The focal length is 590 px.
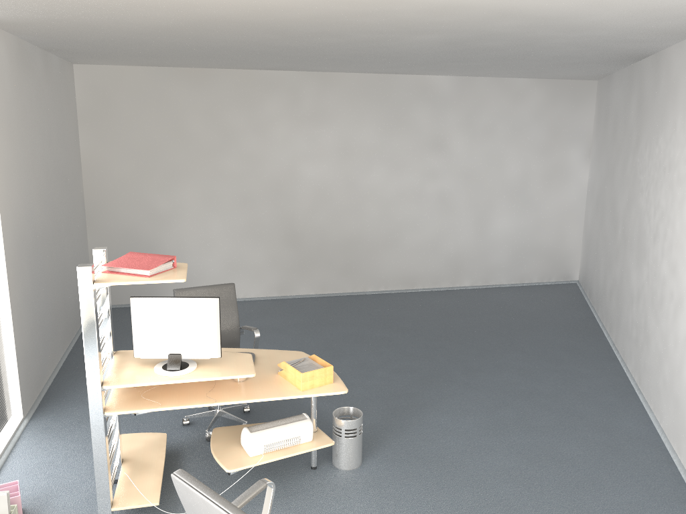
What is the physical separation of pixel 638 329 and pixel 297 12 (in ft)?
13.6

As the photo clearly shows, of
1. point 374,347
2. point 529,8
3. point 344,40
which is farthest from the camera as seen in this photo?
point 374,347

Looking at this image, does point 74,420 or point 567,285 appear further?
point 567,285

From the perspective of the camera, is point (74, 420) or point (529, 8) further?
point (74, 420)

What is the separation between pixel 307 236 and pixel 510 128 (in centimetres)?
325

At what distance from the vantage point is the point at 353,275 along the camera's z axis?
327 inches

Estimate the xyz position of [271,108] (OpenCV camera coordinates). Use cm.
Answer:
(-91, -190, 758)

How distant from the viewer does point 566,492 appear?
12.6 feet

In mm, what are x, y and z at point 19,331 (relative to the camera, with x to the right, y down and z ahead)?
(-2523, 583, 4638)

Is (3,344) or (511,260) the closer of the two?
(3,344)

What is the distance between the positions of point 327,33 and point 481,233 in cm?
479

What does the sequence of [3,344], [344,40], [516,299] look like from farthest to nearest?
[516,299] → [344,40] → [3,344]

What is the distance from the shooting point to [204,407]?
4938 mm

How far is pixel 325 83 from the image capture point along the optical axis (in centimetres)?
767

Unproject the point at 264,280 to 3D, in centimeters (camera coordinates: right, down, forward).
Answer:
(-106, 31, 803)

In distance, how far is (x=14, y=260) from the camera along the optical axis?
458 centimetres

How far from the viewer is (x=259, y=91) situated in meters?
7.51

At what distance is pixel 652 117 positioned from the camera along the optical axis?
215 inches

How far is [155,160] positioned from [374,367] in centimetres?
384

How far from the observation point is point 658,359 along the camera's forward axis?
15.8ft

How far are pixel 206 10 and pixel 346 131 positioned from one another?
428 centimetres

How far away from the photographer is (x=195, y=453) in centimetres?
425

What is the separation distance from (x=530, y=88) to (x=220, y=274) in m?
5.01
